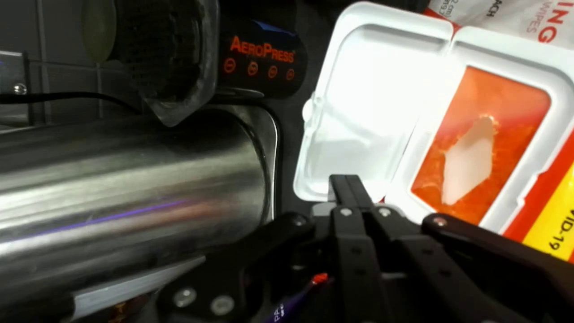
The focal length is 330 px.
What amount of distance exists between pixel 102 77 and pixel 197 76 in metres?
0.208

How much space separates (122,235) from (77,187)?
0.044m

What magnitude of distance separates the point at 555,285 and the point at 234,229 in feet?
0.798

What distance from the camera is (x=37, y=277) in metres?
0.199

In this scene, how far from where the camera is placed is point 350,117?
0.602 feet

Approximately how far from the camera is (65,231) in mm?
210

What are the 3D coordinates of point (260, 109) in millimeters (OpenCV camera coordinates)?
(-26, -52, 322)

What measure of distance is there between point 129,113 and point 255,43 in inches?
8.00

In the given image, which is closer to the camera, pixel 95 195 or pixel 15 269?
pixel 15 269

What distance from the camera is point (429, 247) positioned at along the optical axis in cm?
9.8

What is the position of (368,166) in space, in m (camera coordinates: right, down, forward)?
(0.050, 0.003, 0.201)

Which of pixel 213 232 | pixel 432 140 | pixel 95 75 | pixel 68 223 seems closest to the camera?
pixel 432 140

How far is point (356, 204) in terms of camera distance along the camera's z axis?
136 millimetres

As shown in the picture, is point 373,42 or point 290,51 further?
point 290,51

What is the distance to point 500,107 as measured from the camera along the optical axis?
15.5 centimetres

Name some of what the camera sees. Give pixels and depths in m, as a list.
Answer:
- dark AeroPress canister (264, 58): 0.252 m
- steel kettle (134, 180): 0.241 m
- white wipe (468, 164): 0.168 m

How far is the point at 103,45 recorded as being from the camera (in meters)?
0.254

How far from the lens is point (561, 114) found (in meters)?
0.139
